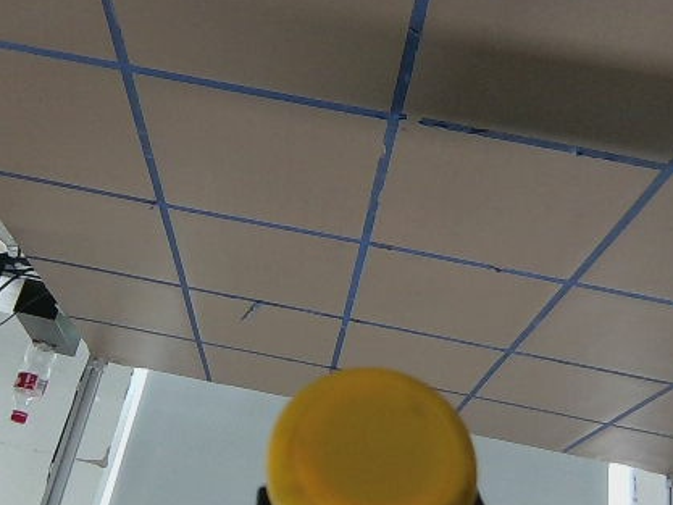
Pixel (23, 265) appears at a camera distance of 1.3 meters.
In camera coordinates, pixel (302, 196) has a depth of 0.8 meters.
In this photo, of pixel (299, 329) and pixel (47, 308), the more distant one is pixel (47, 308).
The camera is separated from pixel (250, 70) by 0.6 meters.
